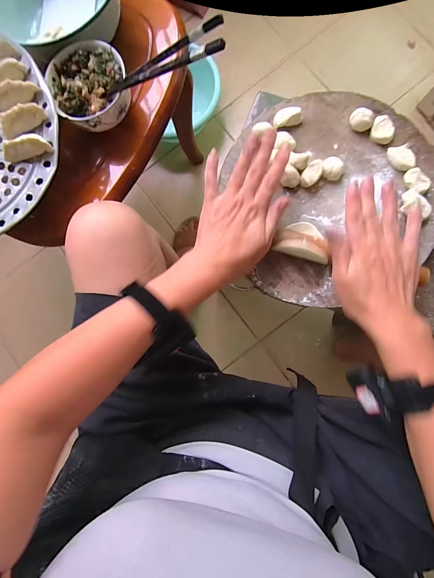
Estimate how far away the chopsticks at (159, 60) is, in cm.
30.9
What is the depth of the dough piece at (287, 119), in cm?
37.7
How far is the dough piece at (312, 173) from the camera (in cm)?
36.7
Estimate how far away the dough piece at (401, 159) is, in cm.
36.2
